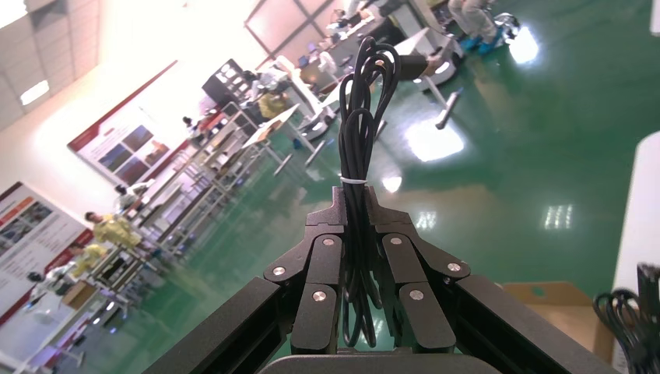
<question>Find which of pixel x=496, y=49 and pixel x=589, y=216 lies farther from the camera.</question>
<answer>pixel x=496, y=49</answer>
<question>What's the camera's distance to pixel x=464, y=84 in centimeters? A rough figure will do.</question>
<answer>317</answer>
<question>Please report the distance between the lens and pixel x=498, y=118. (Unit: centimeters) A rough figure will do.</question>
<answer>242</answer>
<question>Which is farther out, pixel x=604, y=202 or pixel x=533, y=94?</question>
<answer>pixel x=533, y=94</answer>
